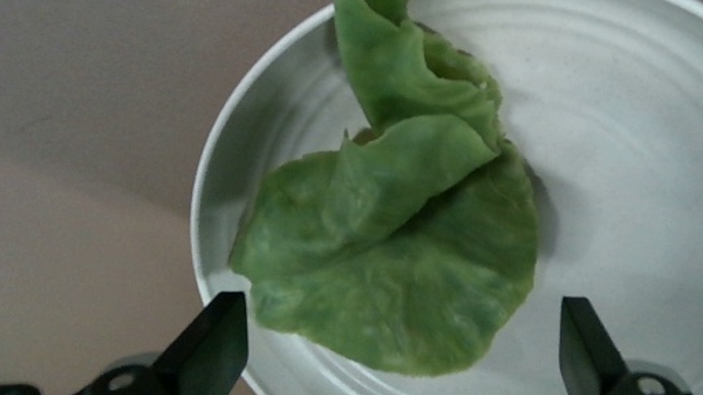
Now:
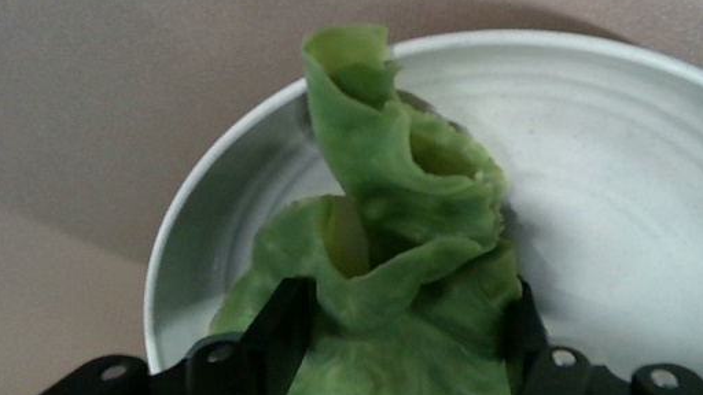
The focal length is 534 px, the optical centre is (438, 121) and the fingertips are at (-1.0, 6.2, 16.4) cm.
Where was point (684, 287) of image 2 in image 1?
[666, 201]
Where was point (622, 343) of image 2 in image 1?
[612, 255]
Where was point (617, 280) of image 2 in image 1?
[605, 195]
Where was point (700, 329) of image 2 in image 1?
[681, 241]
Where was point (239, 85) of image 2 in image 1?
[270, 25]
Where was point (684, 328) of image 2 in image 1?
[666, 240]
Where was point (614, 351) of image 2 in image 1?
[604, 263]
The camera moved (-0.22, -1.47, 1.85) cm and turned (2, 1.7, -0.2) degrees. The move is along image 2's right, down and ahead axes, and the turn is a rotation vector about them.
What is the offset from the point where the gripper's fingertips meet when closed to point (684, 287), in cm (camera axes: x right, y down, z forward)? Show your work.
Same point in image 1: (666, 201)
Lens distortion: small
Without the rotation = (666, 201) rotated by (-2, -1.7, 0.2) degrees = (648, 220)
Parallax in y = 220 - 287 = -67 px
Pixels from centre = 220 - 121 = 99 px
Depth = (focal length · move down - pixels from centre · move ahead) / parallax = (534 · (-1.47) - 99 · 1.85) / (-67) = (-784.98 - 183.15) / (-67) = -968.13 / (-67) = 14.4 cm
Right of the camera = (x - centre x) · depth / focal length = (684 - 438) · 14.4 / 534 = 6.6 cm
Down from the camera = (y - centre y) · depth / focal length = (287 - 121) · 14.4 / 534 = 4.5 cm
Offset = (right, down, depth) - fingertips = (6.6, 4.5, 14.4) - (-1.0, 6.2, 16.4) = (7.6, -1.7, -2.0) cm
Between the fingers? no
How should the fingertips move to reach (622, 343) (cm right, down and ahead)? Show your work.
Same point in image 1: (612, 255)
Lens distortion: small
Without the rotation = (612, 255) rotated by (-2, -1.7, 0.2) degrees = (596, 274)
Parallax in y = 274 - 343 = -69 px
Pixels from centre = 274 - 121 = 153 px
Depth = (focal length · move down - pixels from centre · move ahead) / parallax = (534 · (-1.47) - 153 · 1.85) / (-69) = (-784.98 - 283.05) / (-69) = -1068.03 / (-69) = 15.5 cm
Right of the camera = (x - centre x) · depth / focal length = (622 - 438) · 15.5 / 534 = 5.3 cm
Down from the camera = (y - centre y) · depth / focal length = (343 - 121) · 15.5 / 534 = 6.4 cm
Offset = (right, down, depth) - fingertips = (5.3, 6.4, 15.5) - (-1.0, 6.2, 16.4) = (6.3, 0.2, -0.9) cm
Between the fingers? no
